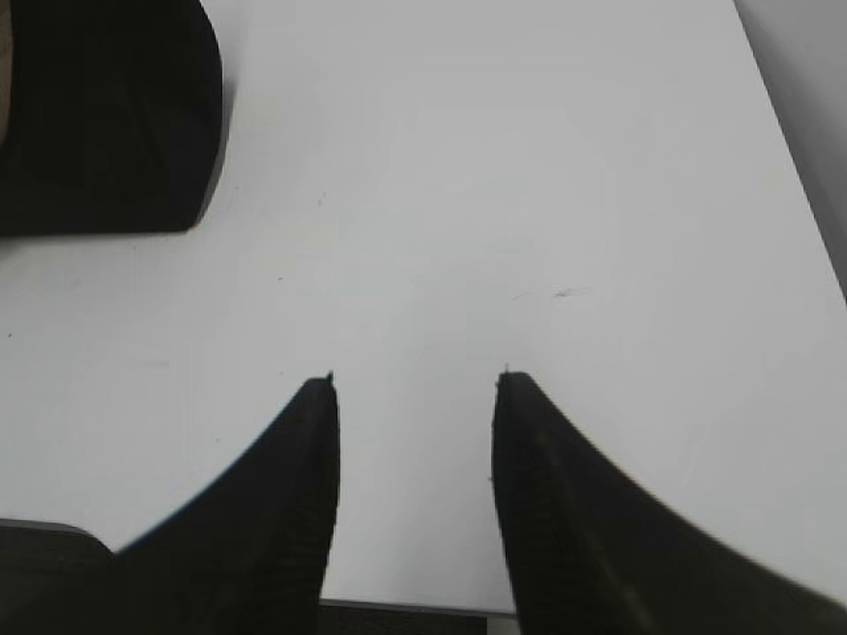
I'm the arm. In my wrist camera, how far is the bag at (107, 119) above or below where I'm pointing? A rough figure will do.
I'd say 1cm up.
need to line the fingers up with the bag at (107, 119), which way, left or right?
For the bag at (107, 119), it's left.
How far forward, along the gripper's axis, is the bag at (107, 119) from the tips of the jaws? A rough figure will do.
Still 27cm.
